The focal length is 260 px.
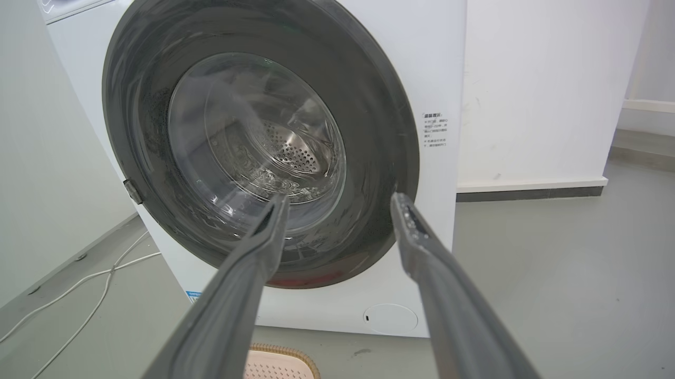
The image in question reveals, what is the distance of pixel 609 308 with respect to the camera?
539 millimetres

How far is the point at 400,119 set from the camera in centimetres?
28.7

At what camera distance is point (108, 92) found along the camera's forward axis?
36.9cm

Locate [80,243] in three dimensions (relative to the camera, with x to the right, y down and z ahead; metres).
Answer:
(-1.086, 0.241, 1.064)

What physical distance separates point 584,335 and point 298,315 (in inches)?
24.14

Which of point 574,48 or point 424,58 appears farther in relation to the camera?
point 574,48

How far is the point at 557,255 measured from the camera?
689mm

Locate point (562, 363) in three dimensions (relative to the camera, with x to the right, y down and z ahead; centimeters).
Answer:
(43.9, 34.2, 47.7)

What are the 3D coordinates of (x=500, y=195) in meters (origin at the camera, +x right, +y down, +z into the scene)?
(0.571, 0.026, 0.891)

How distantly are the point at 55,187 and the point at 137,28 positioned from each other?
107.0 centimetres

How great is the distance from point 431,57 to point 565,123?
2.341 ft

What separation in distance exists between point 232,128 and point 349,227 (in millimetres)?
268

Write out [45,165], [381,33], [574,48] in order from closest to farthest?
[381,33]
[574,48]
[45,165]

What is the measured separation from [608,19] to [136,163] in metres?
1.091

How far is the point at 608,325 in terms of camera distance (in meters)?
0.512

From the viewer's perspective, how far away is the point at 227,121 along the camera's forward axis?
449mm

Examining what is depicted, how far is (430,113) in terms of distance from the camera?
324 millimetres

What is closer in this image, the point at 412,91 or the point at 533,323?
the point at 412,91

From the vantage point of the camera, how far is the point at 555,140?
2.507 feet

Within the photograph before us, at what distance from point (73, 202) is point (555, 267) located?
1.691 m

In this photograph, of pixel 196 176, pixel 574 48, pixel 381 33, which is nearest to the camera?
pixel 381 33

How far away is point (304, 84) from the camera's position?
33.3cm

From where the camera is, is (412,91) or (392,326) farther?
(392,326)
